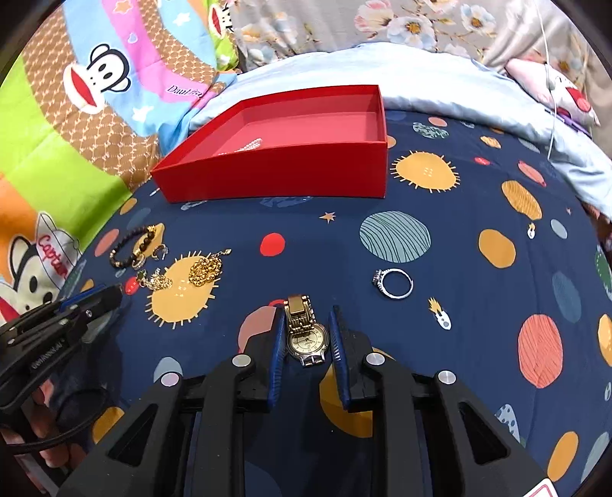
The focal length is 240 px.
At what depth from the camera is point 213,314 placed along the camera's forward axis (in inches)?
5.65

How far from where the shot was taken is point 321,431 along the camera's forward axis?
0.298 feet

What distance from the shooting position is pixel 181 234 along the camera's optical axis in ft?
0.661

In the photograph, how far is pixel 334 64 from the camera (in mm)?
616

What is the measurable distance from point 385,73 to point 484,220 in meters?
0.493

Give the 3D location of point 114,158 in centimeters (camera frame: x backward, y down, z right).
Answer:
(-30.4, -18.5, -36.1)

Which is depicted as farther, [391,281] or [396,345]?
[391,281]

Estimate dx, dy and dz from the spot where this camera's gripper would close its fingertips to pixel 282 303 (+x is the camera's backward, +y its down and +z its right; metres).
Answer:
(-0.011, -0.009, -0.016)

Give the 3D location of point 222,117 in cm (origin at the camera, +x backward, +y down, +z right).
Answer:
(-30.8, -22.0, -13.3)

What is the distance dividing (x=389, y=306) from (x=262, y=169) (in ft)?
0.462

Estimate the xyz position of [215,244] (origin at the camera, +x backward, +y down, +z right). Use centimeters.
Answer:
(-18.4, -1.1, -7.5)

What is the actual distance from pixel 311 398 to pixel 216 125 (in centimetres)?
36.2

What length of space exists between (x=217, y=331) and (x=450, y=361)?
0.135 metres

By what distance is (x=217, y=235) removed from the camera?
0.621ft

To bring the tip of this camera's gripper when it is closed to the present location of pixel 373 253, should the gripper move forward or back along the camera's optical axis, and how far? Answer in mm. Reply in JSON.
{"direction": "forward", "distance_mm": 21}

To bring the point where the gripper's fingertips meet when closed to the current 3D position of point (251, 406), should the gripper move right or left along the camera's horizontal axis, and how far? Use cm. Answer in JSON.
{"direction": "left", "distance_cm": 1.9}

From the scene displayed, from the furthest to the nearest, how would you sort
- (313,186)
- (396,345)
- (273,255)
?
(313,186) > (273,255) > (396,345)

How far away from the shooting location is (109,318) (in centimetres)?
15.4

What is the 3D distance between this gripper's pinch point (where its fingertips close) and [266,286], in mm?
39

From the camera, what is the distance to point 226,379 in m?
0.064

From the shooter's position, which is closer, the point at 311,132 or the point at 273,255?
the point at 273,255

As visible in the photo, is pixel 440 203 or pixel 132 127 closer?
pixel 440 203

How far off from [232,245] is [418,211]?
0.147 m

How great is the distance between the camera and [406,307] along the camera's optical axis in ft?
0.404

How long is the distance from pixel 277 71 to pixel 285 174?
2.463 feet

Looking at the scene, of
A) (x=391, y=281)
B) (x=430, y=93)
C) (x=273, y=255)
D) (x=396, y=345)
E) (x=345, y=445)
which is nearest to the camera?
(x=345, y=445)

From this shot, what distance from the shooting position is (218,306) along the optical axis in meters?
0.147
